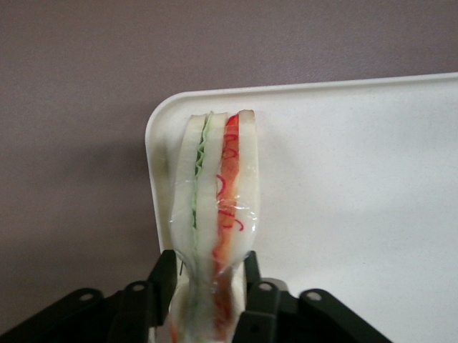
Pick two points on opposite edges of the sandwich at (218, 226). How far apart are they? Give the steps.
Physical size ≈ 4.6 cm
Edge pixels: (169, 226), (256, 226)
Size in pixels = 256 - 169 = 87 px
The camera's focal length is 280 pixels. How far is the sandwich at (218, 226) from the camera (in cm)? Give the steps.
Distance = focal length · physical size / size in pixels = 280 · 4.6 / 87 = 14.8 cm
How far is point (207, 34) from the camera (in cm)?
19.4
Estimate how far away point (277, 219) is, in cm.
21.9
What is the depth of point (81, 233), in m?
0.229
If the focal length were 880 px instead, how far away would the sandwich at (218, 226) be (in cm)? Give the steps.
Distance = focal length · physical size / size in pixels = 880 · 4.6 / 87 = 46.5 cm
